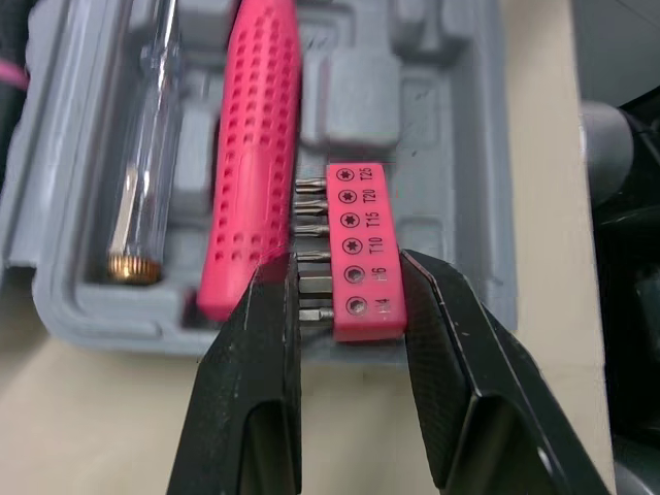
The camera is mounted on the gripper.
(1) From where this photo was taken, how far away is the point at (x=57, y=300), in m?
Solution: about 0.091 meters
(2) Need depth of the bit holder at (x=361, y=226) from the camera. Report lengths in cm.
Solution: about 9.8 centimeters
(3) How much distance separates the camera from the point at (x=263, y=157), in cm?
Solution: about 10.2 centimeters
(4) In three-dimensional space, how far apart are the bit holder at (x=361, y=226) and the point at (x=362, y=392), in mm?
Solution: about 45 millimeters
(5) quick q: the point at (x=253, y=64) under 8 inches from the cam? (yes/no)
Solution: yes
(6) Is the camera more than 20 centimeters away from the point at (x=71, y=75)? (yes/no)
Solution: no
